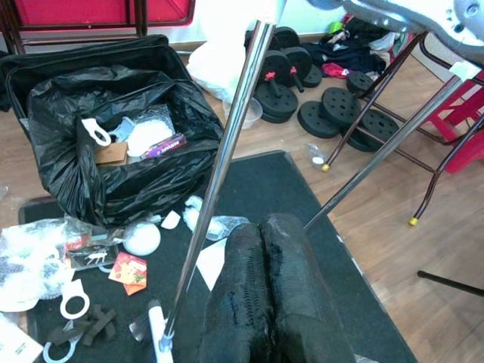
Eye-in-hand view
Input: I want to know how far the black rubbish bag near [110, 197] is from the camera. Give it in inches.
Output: 28 inches
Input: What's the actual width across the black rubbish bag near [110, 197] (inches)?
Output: 17 inches
